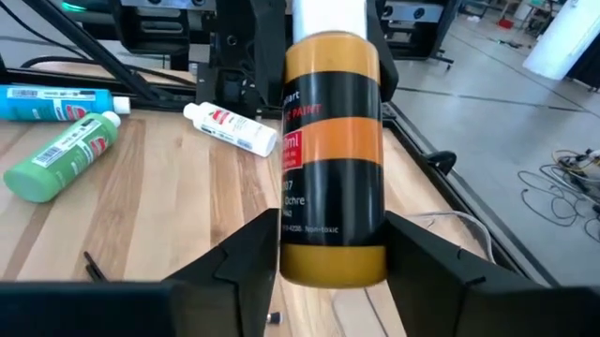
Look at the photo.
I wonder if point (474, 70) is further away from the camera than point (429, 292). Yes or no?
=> yes
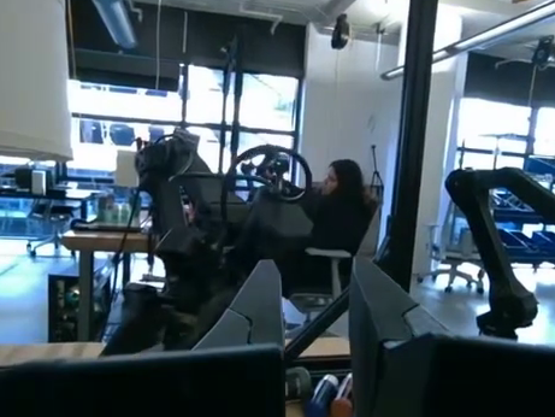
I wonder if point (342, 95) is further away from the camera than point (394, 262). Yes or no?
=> yes
